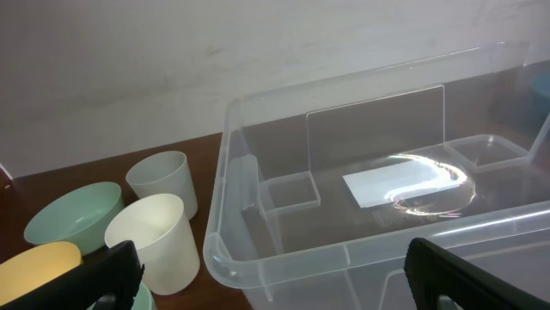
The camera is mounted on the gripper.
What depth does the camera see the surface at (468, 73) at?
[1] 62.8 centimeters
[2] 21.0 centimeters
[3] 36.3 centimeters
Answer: 3
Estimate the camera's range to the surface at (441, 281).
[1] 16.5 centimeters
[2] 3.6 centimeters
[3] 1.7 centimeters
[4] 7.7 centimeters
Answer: 4
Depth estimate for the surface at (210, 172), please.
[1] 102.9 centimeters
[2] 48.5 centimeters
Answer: 2
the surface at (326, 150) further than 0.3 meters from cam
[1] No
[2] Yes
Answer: 2
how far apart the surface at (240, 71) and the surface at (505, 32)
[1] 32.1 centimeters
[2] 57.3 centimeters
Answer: 2
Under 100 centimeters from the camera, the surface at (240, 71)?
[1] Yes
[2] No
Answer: 1
